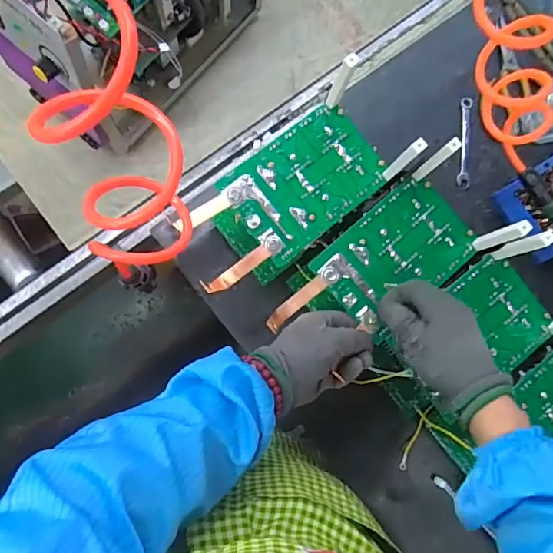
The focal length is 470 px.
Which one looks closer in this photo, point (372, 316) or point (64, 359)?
point (372, 316)

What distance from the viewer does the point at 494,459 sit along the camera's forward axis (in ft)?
1.187

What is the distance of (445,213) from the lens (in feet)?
1.704

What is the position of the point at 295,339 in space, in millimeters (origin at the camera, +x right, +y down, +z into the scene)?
(17, 58, 436)

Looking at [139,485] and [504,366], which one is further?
[504,366]

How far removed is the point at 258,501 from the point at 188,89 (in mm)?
520

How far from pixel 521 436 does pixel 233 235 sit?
0.373 metres

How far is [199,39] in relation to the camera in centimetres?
63.3

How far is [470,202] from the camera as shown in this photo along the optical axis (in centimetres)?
66.2

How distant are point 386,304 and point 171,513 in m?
0.265

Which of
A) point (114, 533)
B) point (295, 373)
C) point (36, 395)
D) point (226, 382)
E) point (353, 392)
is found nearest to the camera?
point (114, 533)

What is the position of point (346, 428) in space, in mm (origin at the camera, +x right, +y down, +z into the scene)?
(91, 199, 619)

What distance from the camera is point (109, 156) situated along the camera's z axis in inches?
25.26

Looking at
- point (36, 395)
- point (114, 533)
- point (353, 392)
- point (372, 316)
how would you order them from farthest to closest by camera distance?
1. point (36, 395)
2. point (353, 392)
3. point (372, 316)
4. point (114, 533)

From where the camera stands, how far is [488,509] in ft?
1.133

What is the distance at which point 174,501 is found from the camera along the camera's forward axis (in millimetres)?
321

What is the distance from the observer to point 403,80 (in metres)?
0.686

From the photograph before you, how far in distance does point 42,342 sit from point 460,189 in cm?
106.7

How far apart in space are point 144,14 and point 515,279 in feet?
1.675

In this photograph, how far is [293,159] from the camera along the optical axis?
19.98 inches

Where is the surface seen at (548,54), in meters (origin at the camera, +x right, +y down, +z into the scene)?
(0.402, -0.328, 0.695)

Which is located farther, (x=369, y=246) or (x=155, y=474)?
(x=369, y=246)

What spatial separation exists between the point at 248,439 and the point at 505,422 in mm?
201
